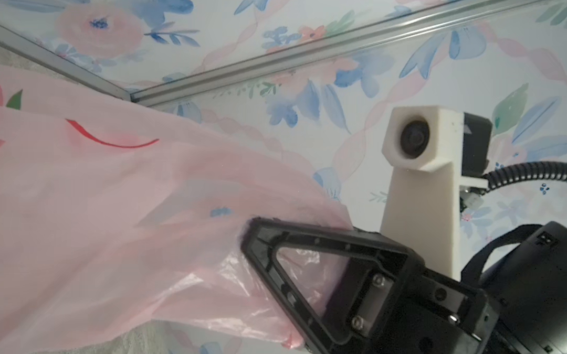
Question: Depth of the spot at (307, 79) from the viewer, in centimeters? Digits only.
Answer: 72.4

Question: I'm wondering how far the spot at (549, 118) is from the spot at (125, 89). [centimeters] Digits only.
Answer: 79.7

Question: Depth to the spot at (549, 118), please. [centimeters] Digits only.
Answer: 66.4

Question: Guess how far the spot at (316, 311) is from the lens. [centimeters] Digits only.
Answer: 17.6

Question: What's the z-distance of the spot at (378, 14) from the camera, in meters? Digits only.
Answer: 0.654

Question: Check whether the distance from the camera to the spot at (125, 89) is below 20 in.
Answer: no

